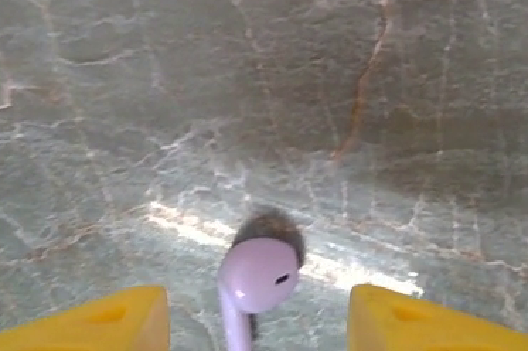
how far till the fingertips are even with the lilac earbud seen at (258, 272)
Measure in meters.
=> 0.019 m
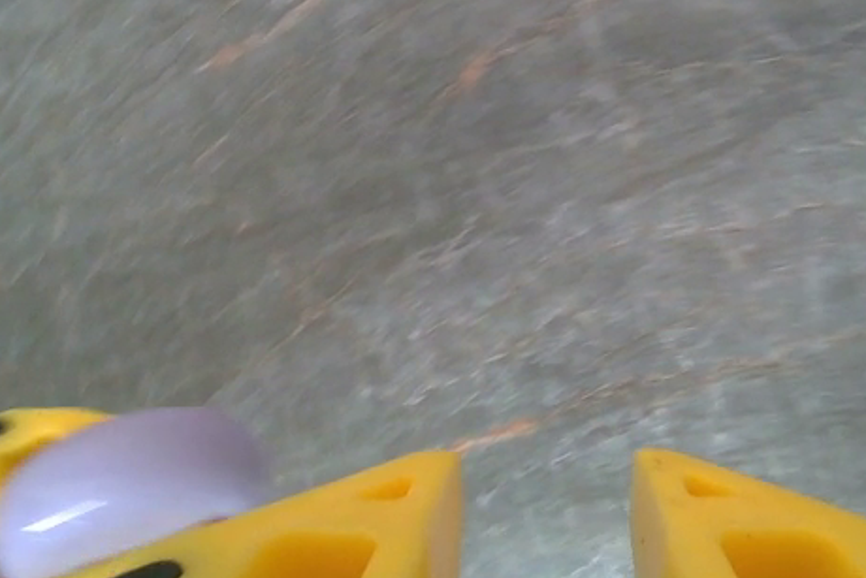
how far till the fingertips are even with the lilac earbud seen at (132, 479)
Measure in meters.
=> 0.029 m
